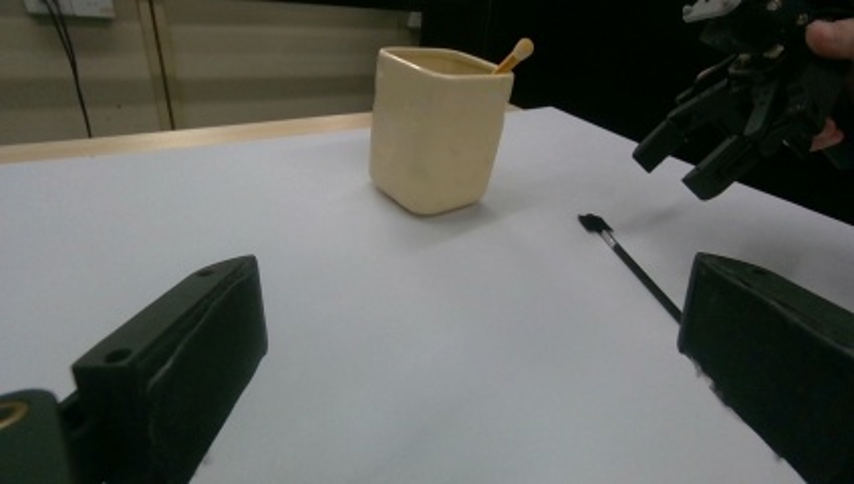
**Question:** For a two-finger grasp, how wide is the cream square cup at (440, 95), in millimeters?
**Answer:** About 98 mm.

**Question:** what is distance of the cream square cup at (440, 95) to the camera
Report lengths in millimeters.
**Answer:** About 287 mm.

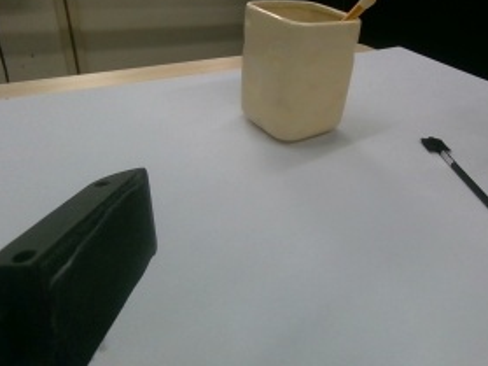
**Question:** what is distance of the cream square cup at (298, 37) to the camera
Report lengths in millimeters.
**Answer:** About 294 mm.

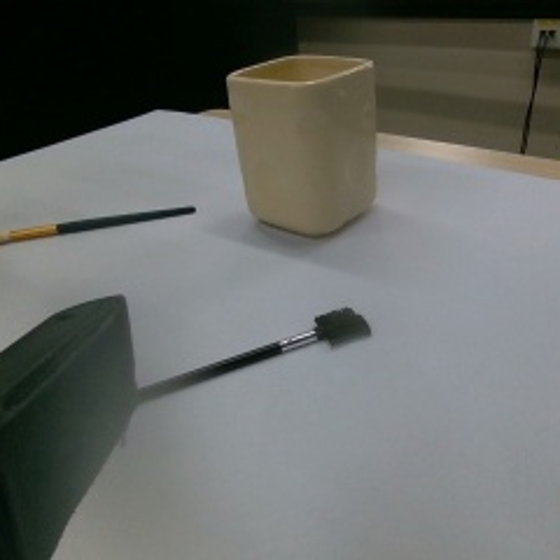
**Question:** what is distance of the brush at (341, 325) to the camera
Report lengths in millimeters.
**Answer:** About 282 mm.

